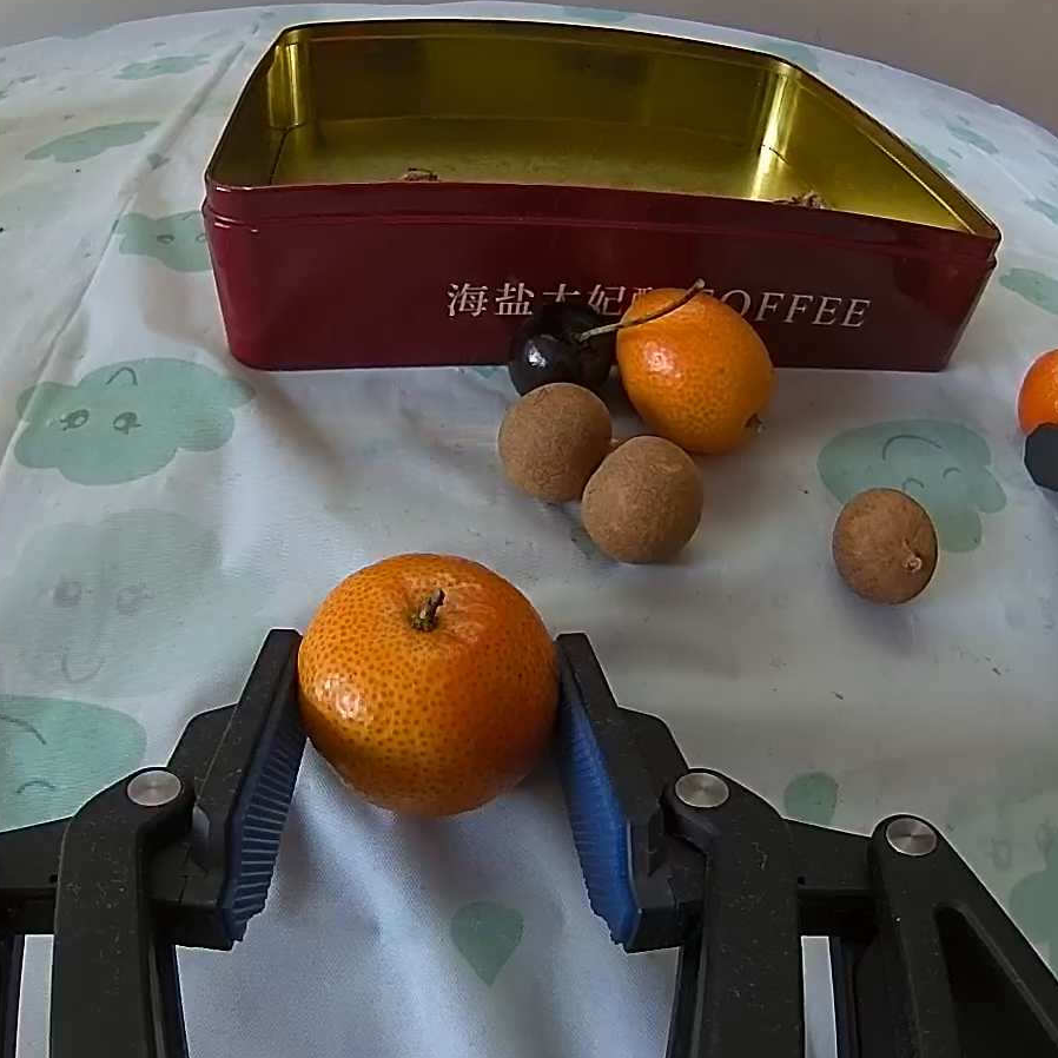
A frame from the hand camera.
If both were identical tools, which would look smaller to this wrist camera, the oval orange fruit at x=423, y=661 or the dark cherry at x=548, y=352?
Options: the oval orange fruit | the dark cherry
the dark cherry
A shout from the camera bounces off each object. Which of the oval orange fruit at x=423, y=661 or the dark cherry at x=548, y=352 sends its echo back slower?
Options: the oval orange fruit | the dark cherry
the dark cherry
